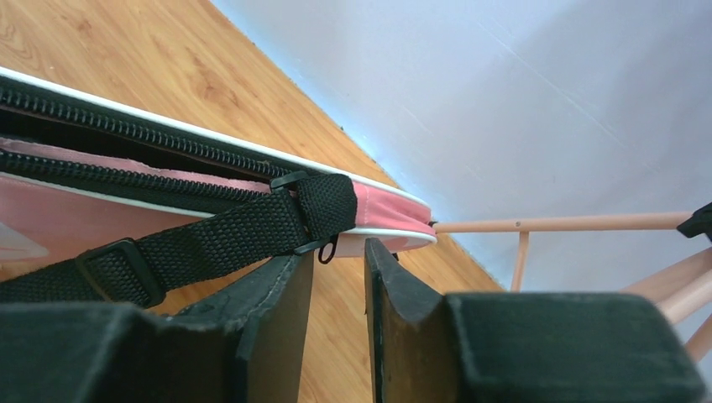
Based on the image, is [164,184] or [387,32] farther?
[387,32]

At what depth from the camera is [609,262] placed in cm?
46.6

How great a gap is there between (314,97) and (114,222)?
515 millimetres

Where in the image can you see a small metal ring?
(327, 249)

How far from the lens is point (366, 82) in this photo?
21.74 inches

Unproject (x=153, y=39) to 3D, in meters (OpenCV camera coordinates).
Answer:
(-0.271, -0.218, 0.486)

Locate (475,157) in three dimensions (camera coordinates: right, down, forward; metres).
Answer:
(0.173, -0.059, 0.506)

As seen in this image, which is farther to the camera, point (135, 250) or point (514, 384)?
point (135, 250)

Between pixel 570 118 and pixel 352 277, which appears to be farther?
pixel 570 118

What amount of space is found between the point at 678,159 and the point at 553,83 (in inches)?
6.14

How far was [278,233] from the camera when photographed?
0.127 meters

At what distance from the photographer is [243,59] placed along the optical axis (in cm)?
56.8

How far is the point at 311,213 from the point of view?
136mm

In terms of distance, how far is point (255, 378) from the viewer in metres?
0.075

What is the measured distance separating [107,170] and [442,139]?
463 millimetres

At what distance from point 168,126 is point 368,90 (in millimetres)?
460

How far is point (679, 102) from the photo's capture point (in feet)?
1.237

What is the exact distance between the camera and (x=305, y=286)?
13.7 cm
